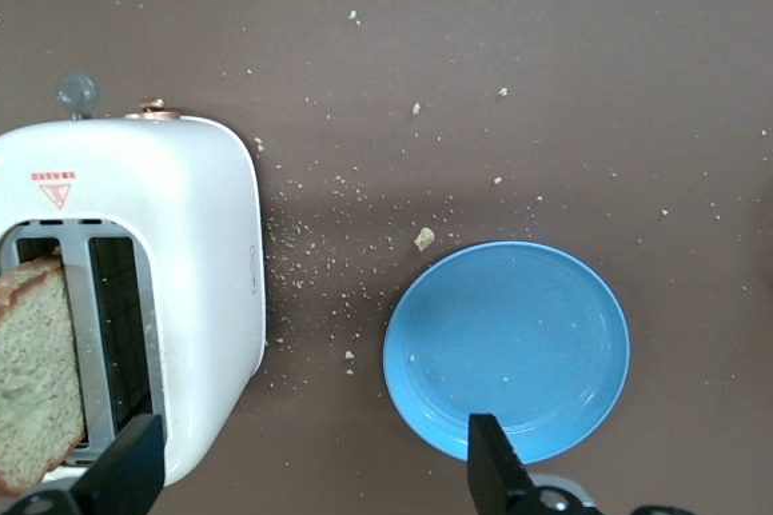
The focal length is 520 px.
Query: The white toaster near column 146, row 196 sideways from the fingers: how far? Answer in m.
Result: left 0.096
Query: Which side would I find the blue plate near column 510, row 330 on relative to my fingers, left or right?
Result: right
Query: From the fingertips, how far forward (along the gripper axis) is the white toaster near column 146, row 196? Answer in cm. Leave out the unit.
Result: 10.9
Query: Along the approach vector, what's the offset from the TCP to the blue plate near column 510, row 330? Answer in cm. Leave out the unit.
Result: 26.5
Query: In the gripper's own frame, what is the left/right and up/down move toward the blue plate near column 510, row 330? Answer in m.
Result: right 0.144; down 0.045
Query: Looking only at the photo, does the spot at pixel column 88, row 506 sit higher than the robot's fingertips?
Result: no
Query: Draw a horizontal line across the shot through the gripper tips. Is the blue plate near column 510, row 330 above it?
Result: yes
